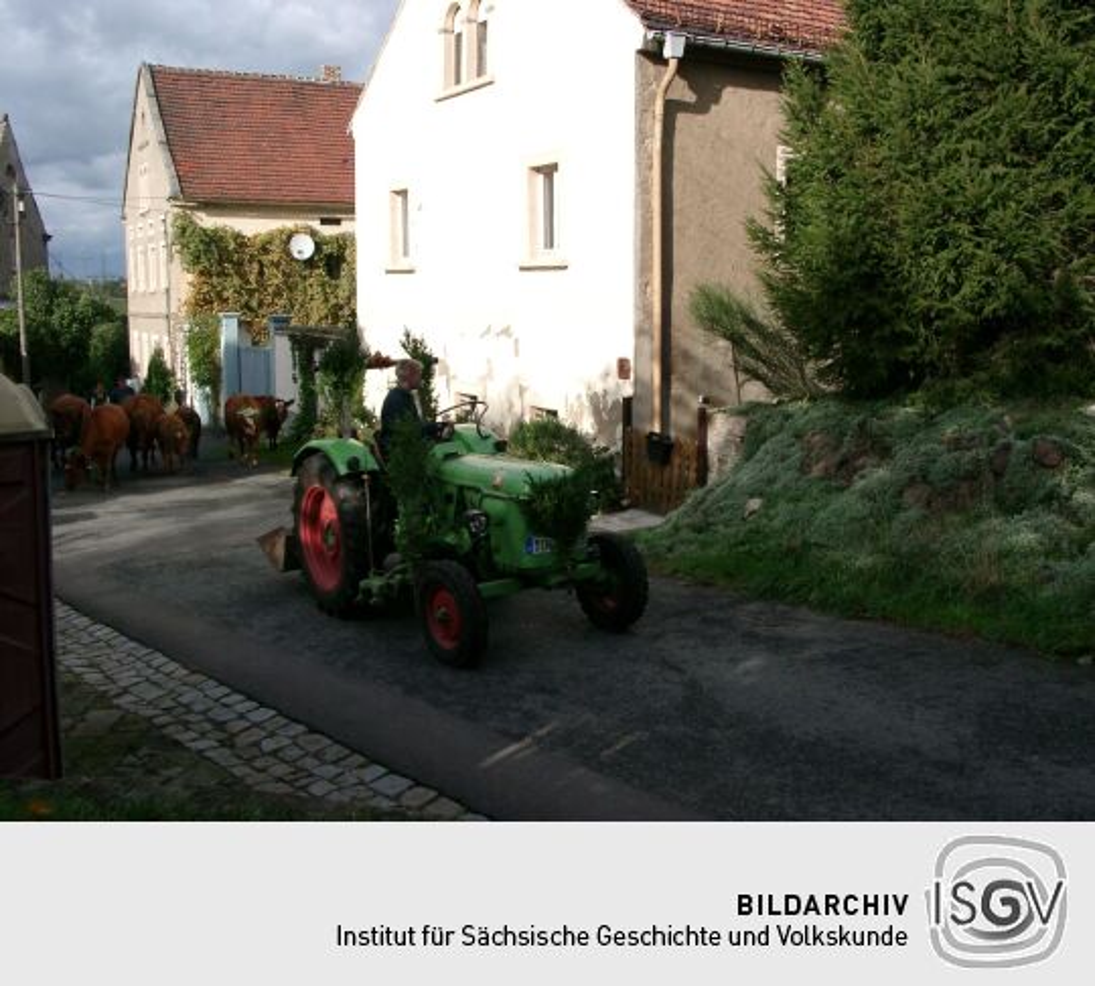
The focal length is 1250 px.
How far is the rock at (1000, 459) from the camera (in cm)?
965.6
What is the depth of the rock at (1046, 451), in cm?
944.5
